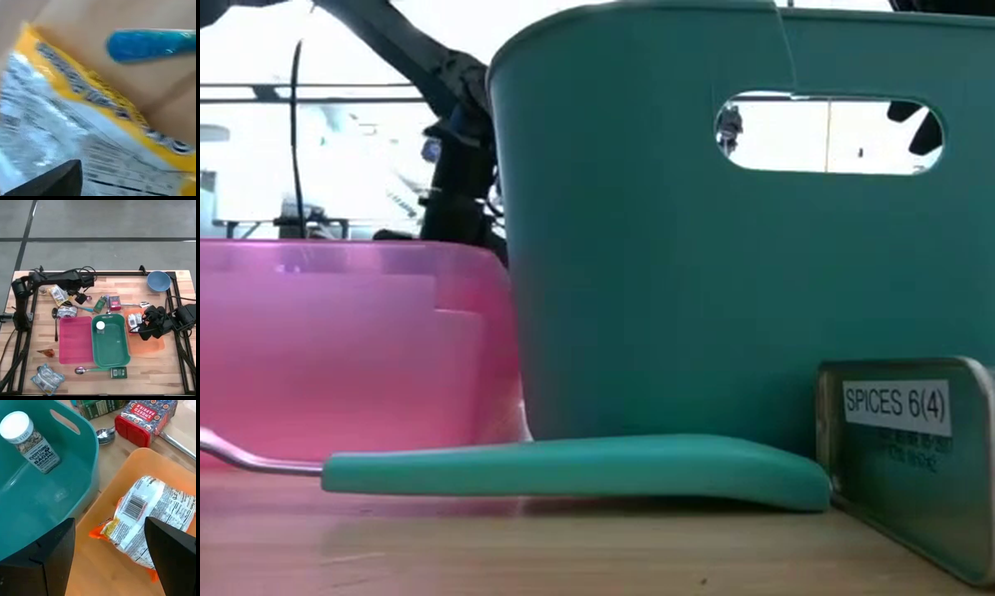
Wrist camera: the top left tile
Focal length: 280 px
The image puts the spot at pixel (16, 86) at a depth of 16.0 cm.
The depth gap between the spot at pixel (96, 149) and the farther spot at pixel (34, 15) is 5.6 cm.
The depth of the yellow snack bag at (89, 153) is 12.9 cm.
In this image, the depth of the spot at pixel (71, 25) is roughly 17.0 cm.
